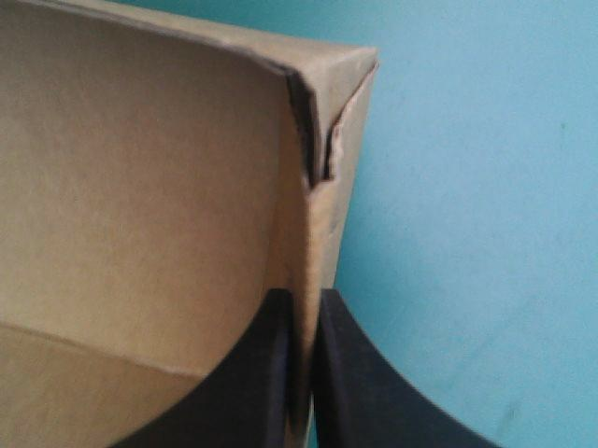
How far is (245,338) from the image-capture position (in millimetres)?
92

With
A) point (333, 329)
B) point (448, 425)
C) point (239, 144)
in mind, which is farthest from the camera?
point (239, 144)

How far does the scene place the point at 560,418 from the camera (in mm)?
224

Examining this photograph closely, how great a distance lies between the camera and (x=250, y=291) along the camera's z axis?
0.208 metres

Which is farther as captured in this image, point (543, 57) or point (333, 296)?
point (543, 57)

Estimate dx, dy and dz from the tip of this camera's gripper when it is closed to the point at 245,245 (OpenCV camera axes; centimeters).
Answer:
(-2.4, -1.3, 8.0)

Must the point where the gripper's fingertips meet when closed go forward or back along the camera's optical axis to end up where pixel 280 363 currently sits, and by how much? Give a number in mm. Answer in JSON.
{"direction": "back", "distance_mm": 38}

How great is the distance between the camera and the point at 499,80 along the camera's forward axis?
22.8 cm

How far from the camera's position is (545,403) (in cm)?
22.5

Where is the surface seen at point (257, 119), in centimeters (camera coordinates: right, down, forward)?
(-1.6, -3.2, 17.9)

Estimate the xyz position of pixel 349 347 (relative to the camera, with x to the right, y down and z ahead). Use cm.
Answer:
(1.0, 2.8, 8.9)

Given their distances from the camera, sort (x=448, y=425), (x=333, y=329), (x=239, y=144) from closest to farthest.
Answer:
(x=448, y=425), (x=333, y=329), (x=239, y=144)

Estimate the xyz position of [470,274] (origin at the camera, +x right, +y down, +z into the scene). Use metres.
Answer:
(0.085, 0.036, 0.229)

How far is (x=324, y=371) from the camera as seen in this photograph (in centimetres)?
8.7

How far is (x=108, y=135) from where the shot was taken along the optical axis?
0.190 meters

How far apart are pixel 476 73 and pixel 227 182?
0.442ft

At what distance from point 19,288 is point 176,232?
8.7 cm

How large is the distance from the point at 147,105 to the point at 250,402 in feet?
0.461

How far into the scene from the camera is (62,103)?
7.35 inches

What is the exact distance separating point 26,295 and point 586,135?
0.920 feet

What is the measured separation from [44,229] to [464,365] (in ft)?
0.686

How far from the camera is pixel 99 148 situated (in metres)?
0.193

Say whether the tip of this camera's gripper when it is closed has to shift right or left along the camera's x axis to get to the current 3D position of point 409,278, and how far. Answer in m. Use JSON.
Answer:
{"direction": "right", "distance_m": 0.055}

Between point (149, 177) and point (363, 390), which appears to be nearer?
point (363, 390)

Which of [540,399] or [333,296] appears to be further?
[540,399]

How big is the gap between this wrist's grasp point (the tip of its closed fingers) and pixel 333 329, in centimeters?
2.7
